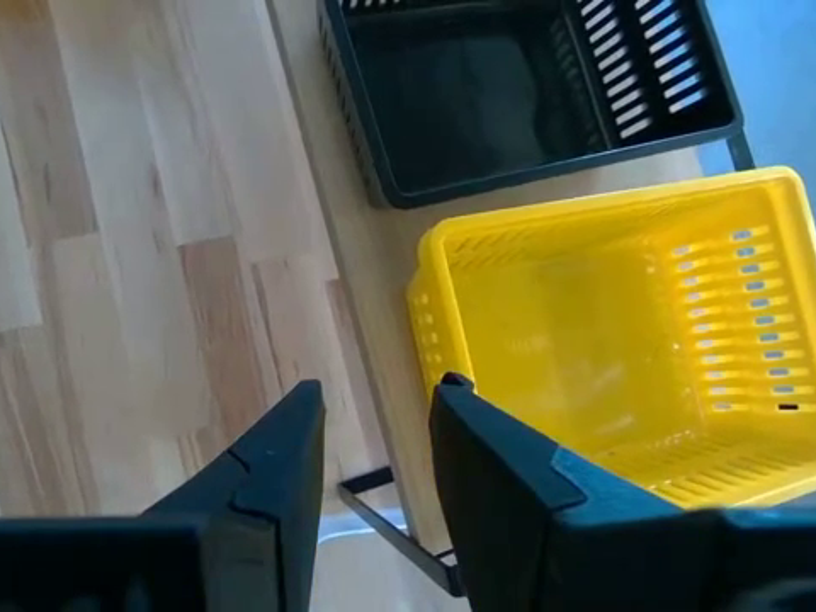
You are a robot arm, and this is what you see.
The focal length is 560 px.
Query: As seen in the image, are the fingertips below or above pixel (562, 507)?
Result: Above.
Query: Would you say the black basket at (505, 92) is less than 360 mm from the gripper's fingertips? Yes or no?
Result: Yes.
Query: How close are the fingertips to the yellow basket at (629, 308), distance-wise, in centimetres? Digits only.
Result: 18.7
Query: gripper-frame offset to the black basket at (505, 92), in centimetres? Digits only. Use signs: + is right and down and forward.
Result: 7.3, -6.0, 18.5
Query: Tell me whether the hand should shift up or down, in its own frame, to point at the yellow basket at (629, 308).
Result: down
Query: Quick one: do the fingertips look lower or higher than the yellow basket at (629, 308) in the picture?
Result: Lower.
